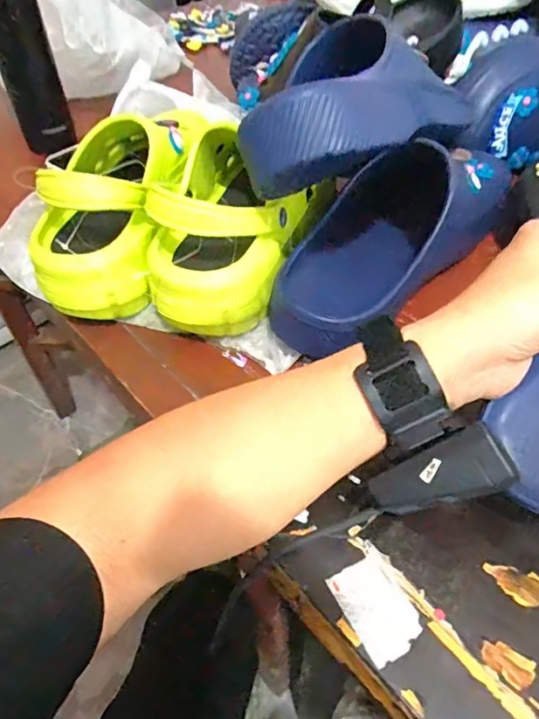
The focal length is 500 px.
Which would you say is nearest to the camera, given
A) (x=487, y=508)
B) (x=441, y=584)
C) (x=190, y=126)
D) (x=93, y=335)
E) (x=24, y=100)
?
(x=441, y=584)

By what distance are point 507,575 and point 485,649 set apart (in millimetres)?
43

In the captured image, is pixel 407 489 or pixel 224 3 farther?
pixel 224 3

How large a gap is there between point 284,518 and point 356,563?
48 mm

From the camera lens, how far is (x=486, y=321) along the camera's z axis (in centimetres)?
25.1

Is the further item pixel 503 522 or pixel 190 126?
pixel 190 126

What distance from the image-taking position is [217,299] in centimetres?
37.1

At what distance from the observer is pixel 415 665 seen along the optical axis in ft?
0.826

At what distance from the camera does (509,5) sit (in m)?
0.589

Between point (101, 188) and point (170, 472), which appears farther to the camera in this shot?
point (101, 188)

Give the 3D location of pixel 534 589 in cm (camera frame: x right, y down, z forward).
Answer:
(14.5, 12.6, 27.4)

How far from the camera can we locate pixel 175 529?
27.3 centimetres

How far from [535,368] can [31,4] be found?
646 mm

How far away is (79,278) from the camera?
399 mm

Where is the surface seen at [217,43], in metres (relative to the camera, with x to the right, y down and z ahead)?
(-0.094, -0.571, 0.923)

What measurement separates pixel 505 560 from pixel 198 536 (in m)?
0.174

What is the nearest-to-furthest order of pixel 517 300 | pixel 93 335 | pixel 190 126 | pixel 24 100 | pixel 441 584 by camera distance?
pixel 517 300 < pixel 441 584 < pixel 93 335 < pixel 190 126 < pixel 24 100

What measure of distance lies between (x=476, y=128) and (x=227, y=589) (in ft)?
1.872

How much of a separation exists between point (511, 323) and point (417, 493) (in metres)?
0.097

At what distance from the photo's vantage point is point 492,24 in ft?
1.952

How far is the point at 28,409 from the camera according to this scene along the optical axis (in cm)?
140.1

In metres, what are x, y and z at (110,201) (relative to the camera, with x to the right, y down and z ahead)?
(-0.118, -0.117, 0.375)

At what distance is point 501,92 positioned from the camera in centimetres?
50.5
